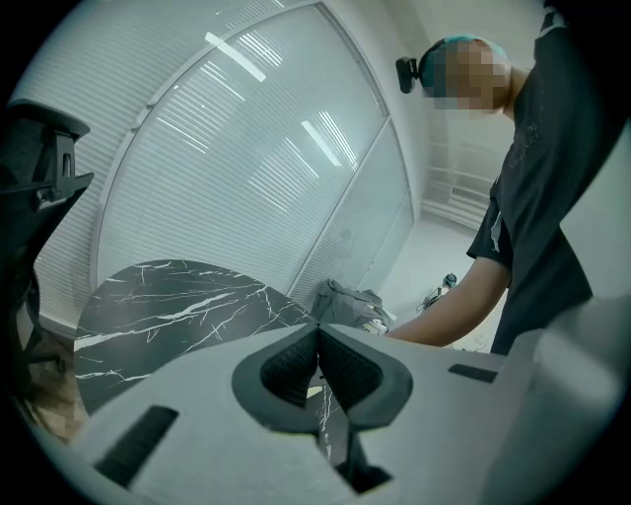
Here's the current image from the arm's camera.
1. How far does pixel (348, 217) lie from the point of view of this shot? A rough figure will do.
Estimated at 1150 mm.
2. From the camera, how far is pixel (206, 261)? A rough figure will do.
Pixel (206, 261) sits about 601 mm away.
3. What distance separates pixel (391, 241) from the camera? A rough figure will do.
Pixel (391, 241) sits about 2011 mm away.
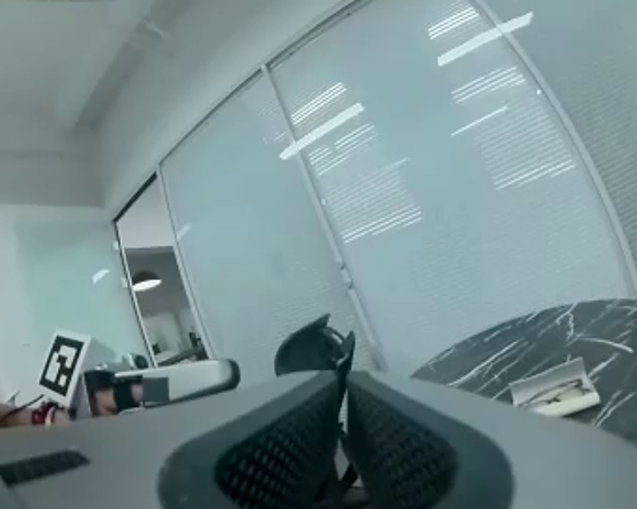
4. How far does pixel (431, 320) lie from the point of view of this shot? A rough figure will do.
Estimated at 1120 mm.
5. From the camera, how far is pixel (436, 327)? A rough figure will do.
Pixel (436, 327) sits about 1110 mm away.
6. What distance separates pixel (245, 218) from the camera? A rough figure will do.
Pixel (245, 218) sits about 1547 mm away.
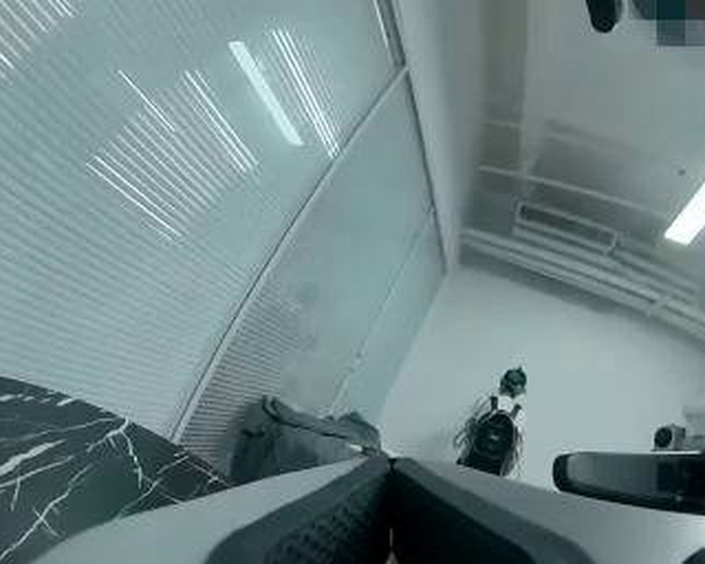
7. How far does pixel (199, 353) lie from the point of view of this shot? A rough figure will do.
Estimated at 1002 mm.
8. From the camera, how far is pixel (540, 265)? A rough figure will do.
Pixel (540, 265) sits about 2785 mm away.
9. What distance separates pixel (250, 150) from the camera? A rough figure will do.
Pixel (250, 150) sits about 930 mm away.
